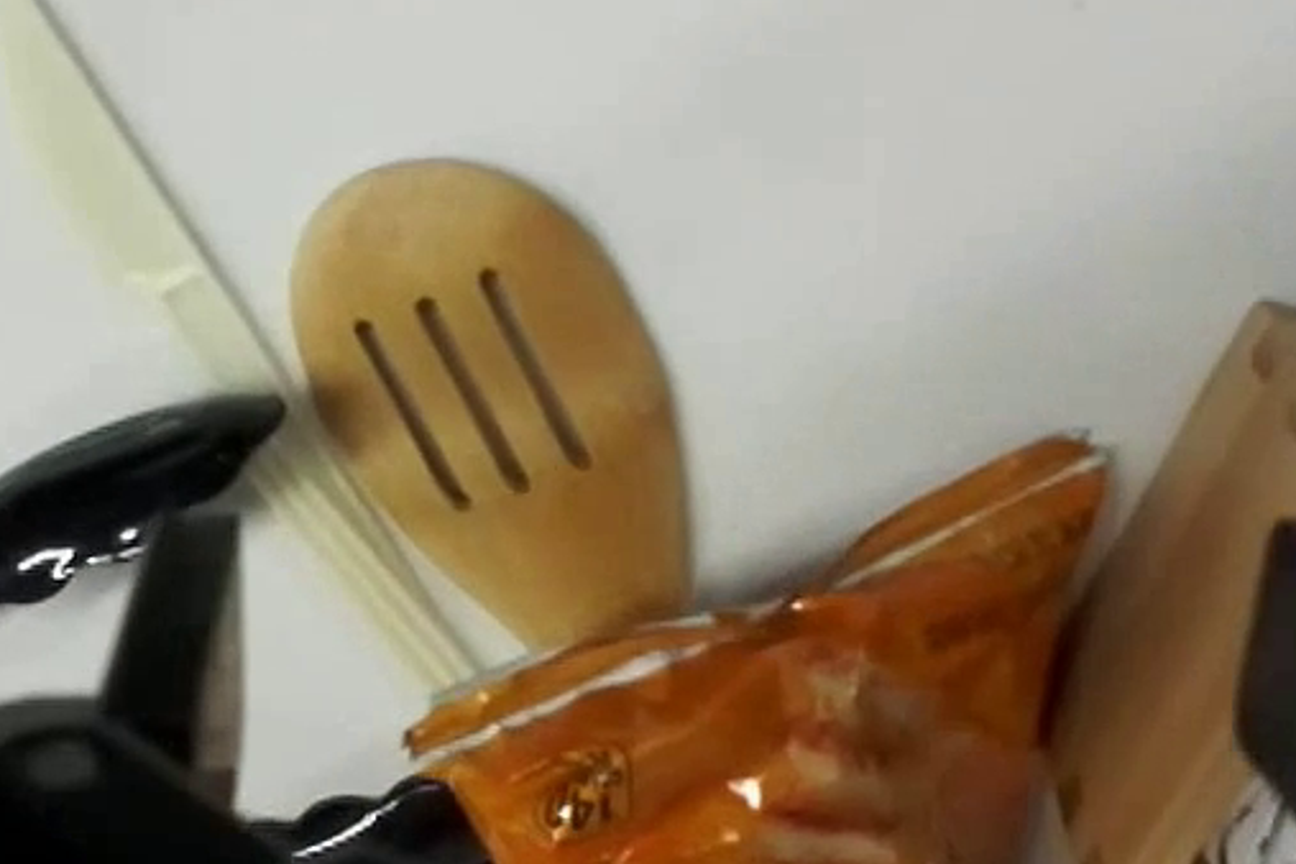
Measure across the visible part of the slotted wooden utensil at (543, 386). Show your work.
True size ≈ 6.0 cm
Opposite edges: (334, 442), (657, 356)
Size in the image = √((657 − 334)² + (442 − 356)²) = 334 px
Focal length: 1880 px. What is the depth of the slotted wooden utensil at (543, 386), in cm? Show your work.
Depth = focal length × true size / size in the image = 1880 × 6.0 / 334 = 33.8 cm
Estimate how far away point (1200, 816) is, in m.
0.289
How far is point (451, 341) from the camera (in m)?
0.324
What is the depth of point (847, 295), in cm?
31.8
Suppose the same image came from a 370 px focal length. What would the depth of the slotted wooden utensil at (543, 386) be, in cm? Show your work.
Depth = focal length × true size / size in the image = 370 × 6.0 / 334 = 6.6 cm
